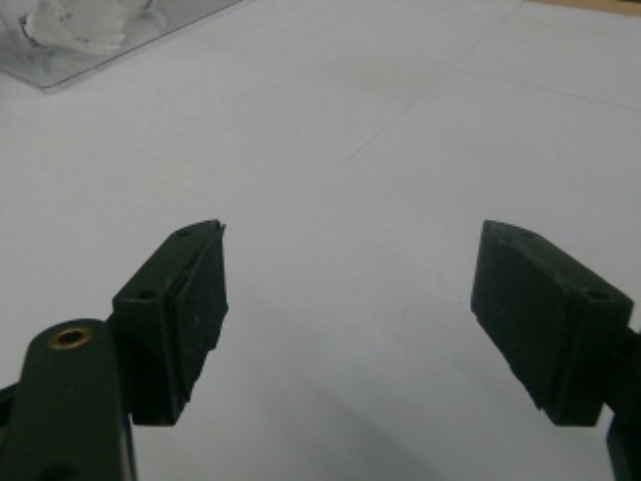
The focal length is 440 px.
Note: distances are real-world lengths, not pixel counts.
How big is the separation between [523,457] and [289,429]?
0.070 meters

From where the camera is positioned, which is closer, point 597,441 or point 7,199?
point 597,441

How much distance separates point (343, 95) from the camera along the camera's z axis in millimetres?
282

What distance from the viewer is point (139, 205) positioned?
0.708 feet

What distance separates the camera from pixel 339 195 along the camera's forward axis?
213mm

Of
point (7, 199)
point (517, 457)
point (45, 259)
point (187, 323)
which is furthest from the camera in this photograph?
point (7, 199)

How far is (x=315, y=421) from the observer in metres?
0.137

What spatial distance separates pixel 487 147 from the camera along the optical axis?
0.234m

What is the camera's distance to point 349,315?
164 mm

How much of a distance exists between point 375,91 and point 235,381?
0.683 feet

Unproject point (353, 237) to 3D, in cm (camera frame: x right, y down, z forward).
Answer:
(1.4, -0.1, 19.2)

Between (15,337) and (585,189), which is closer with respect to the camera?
(15,337)

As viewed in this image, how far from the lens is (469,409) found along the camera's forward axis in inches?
5.39

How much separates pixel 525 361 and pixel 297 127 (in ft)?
0.669

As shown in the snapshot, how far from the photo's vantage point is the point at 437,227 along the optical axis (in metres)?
0.194

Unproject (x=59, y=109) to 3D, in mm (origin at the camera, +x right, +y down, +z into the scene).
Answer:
(-177, -89, 291)

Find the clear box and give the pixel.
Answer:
(61, 63)

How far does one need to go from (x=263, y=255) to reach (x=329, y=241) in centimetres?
2.9
